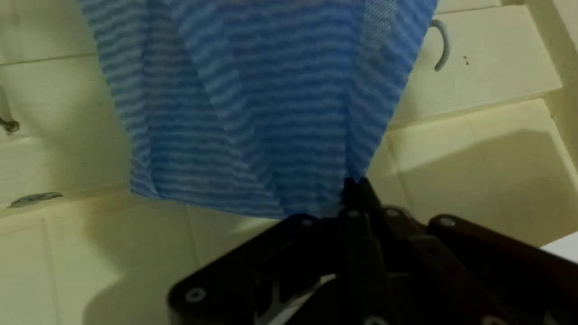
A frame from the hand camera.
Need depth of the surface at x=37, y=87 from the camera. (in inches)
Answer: 8.3 inches, roughly.
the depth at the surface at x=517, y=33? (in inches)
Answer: The surface at x=517, y=33 sits about 12.2 inches away.
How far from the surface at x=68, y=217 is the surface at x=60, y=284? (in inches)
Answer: Approximately 1.6 inches.
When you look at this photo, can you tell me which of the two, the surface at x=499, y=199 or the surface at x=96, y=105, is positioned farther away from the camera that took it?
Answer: I think the surface at x=499, y=199.
